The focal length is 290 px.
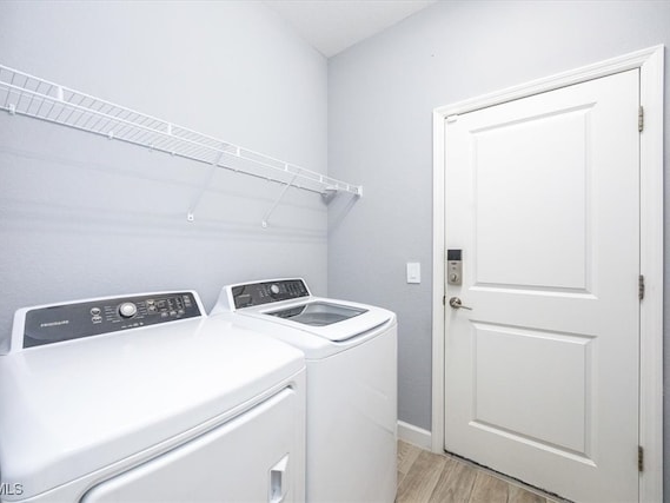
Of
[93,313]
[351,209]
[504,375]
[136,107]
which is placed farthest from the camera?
[351,209]

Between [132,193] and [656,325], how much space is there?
247 cm

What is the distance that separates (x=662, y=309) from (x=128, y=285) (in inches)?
95.3

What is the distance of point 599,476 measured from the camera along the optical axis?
1588 mm

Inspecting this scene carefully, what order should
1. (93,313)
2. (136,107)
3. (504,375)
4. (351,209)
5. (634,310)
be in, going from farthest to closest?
(351,209) → (504,375) → (634,310) → (136,107) → (93,313)

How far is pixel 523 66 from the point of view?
175cm

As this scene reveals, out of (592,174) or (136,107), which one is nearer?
(136,107)

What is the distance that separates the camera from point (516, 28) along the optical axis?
176 centimetres

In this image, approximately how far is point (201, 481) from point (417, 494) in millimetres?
1528

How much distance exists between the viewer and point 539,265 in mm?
1729

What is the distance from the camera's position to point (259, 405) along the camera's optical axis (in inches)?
31.2

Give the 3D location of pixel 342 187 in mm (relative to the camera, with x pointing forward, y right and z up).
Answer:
(2261, 41, 488)

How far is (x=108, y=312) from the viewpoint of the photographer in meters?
1.08

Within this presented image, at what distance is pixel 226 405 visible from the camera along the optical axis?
70cm

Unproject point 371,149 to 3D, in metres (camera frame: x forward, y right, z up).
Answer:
(2.28, 0.27, 0.79)

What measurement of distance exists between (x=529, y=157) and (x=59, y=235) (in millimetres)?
2318

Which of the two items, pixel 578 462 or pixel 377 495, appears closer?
pixel 377 495

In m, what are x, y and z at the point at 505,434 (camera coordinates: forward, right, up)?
(1.82, 1.01, -1.09)

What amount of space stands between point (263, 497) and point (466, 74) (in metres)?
2.35

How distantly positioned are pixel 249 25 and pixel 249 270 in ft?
5.02

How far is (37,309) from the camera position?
36.8 inches

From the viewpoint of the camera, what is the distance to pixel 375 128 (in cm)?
227

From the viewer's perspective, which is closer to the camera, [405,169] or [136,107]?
[136,107]
